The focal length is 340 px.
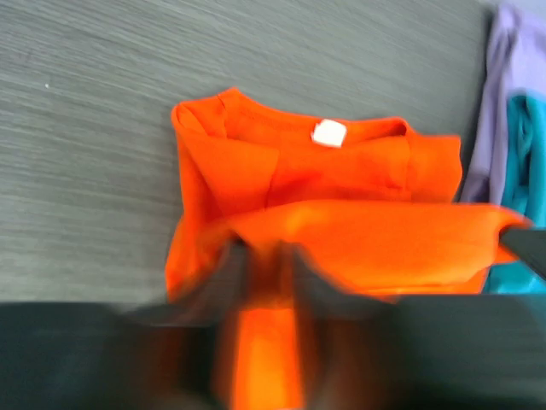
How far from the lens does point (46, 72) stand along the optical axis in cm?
19.1

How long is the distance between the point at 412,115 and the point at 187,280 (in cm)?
24.8

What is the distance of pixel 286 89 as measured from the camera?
0.256 meters

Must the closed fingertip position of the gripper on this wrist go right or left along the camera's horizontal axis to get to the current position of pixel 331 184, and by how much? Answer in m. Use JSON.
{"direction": "right", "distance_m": 0.046}

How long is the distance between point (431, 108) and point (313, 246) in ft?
0.745

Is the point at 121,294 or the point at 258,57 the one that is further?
the point at 258,57

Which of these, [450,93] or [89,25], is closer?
[89,25]

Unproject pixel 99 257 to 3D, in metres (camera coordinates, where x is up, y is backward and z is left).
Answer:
(-0.030, -0.200, 0.105)

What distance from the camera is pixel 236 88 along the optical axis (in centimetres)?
23.8

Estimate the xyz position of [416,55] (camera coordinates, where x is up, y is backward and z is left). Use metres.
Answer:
(0.144, -0.315, -0.136)

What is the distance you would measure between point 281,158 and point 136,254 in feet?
0.377

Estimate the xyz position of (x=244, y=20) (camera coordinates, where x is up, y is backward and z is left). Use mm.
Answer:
(136, -243, 22)

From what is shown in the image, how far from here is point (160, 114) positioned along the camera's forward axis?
0.712 ft

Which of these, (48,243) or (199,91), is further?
(199,91)

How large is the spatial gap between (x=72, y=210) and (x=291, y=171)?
0.140m

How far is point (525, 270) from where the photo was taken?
0.312 m

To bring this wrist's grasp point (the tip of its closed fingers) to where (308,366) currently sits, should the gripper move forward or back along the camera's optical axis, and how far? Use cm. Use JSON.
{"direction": "back", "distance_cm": 6.7}

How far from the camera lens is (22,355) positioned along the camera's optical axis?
0.100 ft

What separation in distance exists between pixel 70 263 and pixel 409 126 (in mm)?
271

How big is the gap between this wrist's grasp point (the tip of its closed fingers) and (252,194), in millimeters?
73

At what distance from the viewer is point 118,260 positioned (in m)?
0.204

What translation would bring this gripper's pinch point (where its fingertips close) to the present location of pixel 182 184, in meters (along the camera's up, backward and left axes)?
(0.032, -0.057, 0.053)

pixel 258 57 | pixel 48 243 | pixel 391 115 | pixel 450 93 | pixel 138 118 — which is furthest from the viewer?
pixel 450 93

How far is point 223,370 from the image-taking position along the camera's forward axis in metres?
0.087

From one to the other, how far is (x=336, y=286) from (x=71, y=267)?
0.559ft

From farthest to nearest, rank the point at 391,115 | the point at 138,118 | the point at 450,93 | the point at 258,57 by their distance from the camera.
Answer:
the point at 450,93 → the point at 391,115 → the point at 258,57 → the point at 138,118

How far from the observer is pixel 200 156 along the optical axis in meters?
0.200
